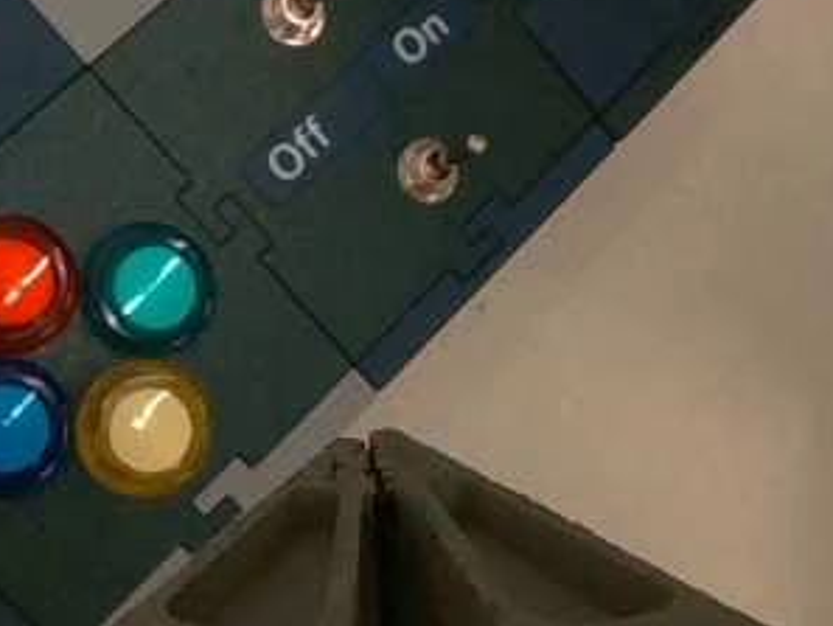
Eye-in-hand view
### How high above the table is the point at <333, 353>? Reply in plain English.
Measured up from the table, the point at <333, 353> is at 8.1 centimeters.

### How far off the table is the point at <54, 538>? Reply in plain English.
Measured up from the table, the point at <54, 538> is at 8.0 centimeters.

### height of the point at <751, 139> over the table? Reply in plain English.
Relative to the table, the height of the point at <751, 139> is 0.0 centimeters.

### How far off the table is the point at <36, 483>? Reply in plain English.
Relative to the table, the height of the point at <36, 483> is 8.5 centimeters.

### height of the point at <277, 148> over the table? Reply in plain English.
Measured up from the table, the point at <277, 148> is at 8.1 centimeters.

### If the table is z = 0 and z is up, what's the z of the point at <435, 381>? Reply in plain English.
The point at <435, 381> is 0.0 centimeters above the table.

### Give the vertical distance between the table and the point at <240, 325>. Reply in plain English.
The point at <240, 325> is 8.1 centimeters above the table.

